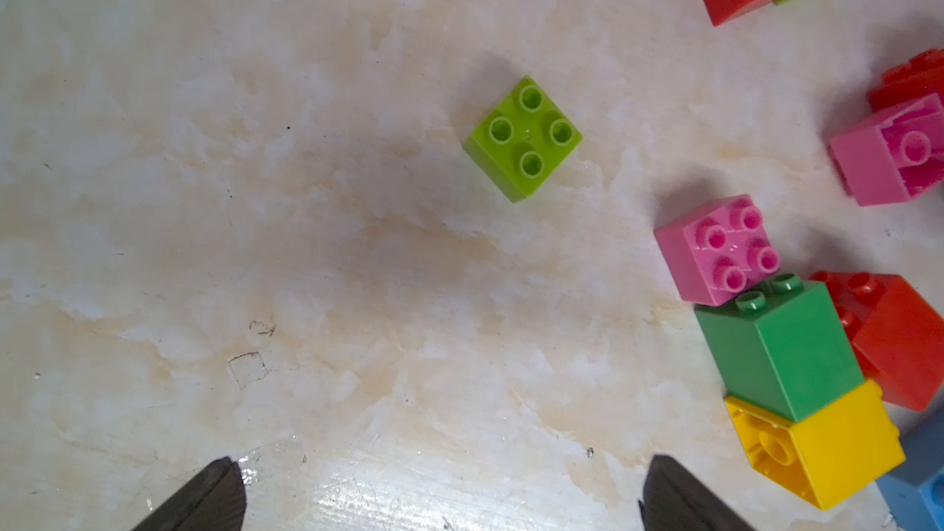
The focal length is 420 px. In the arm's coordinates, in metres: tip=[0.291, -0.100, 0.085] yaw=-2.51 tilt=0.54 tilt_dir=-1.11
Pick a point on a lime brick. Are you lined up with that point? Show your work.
Lime brick: pixel (524, 139)
Going straight down, the gripper lands at: (417, 392)
Gap right in the image ≈ 0.038 m
Gap up in the image ≈ 0.091 m
Image right, in the arm's axes = (cos(yaw), sin(yaw)) = (cos(-2.51), sin(-2.51)) = (-0.807, -0.590)
Image up, in the arm's axes = (-sin(yaw), cos(yaw)) = (0.590, -0.807)
Move = gap right · image right + gap up · image up = 0.038 · (-0.807, -0.590) + 0.091 · (0.590, -0.807) = (0.023, -0.096) m
New position = tip + move = (0.291, -0.100) + (0.023, -0.096) = (0.314, -0.196) m
Length of the move = √(0.023² + (-0.096)²) = 0.099 m
Lined up (within 0.02 m)? 0.099 ≥ 0.02, so no
